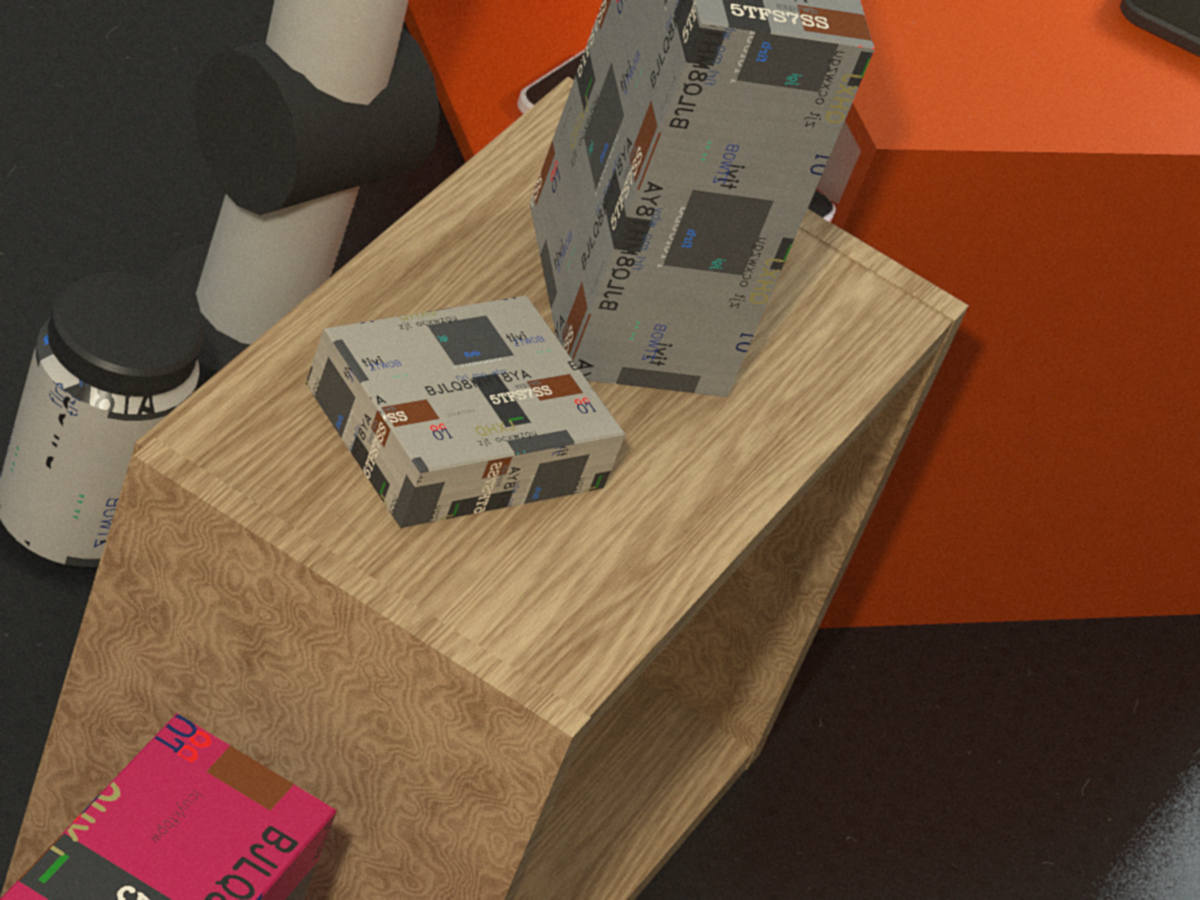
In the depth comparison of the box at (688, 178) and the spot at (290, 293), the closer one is the box at (688, 178).
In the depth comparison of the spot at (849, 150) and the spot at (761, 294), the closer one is the spot at (761, 294).
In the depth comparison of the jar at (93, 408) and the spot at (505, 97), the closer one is the jar at (93, 408).
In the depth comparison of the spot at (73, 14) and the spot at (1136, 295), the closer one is the spot at (1136, 295).
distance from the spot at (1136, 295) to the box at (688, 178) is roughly 0.35 meters
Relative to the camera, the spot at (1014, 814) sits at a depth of 1.73 meters.
